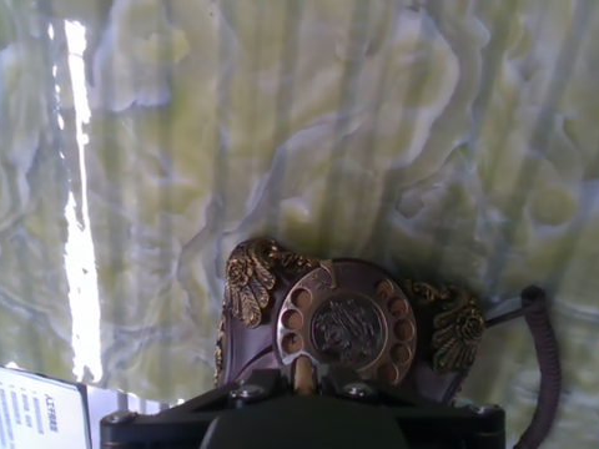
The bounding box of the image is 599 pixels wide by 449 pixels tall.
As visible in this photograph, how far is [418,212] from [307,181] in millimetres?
79

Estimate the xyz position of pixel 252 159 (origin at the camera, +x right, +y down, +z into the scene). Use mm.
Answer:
(-32, -45, 387)

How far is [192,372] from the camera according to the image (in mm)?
498

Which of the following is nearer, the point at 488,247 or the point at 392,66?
the point at 392,66

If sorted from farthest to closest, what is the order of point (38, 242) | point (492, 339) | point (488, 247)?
point (38, 242)
point (492, 339)
point (488, 247)

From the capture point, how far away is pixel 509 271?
389mm

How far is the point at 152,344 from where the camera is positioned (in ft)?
1.61

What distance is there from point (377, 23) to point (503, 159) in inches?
4.55

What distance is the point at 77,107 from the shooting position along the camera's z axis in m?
0.39

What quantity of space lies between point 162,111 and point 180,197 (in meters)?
0.07

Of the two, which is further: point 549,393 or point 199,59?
point 549,393

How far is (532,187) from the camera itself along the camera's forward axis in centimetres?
35.7

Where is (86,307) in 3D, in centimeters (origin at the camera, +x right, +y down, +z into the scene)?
(-18.0, 7.0, 48.5)

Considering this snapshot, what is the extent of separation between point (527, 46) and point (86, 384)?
46.4 centimetres

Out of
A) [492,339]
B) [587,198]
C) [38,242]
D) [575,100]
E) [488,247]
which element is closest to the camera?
[575,100]

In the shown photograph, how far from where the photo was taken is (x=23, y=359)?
532mm

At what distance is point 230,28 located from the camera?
347 mm

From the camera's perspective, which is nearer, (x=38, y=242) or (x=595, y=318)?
(x=595, y=318)

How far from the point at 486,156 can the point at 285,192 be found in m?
0.14

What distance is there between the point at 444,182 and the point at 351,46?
0.350 ft

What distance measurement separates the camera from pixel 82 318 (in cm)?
49.2

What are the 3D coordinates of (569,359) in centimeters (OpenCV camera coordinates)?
(20.0, 10.0, 41.5)

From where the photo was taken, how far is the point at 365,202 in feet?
1.27
